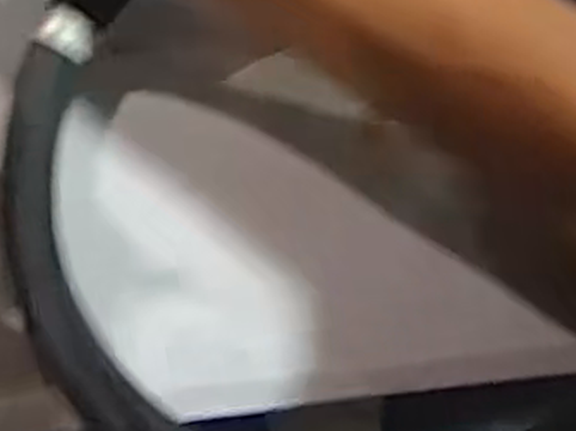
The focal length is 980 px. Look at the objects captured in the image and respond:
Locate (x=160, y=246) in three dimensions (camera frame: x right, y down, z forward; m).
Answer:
(-0.052, 0.013, 0.405)

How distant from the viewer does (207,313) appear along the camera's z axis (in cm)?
40.1

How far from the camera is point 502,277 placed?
41.0 centimetres

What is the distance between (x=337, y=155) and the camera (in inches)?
16.64

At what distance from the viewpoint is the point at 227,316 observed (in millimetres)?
400

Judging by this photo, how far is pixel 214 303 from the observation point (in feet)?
1.319

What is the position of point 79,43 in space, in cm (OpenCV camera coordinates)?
(-8.1, -6.7, 38.3)

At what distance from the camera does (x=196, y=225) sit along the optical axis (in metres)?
0.407

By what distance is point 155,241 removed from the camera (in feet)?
1.329

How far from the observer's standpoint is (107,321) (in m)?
0.397

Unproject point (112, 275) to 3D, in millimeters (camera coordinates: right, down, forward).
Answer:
(-71, 24, 401)

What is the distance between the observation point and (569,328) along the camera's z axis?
0.391 meters
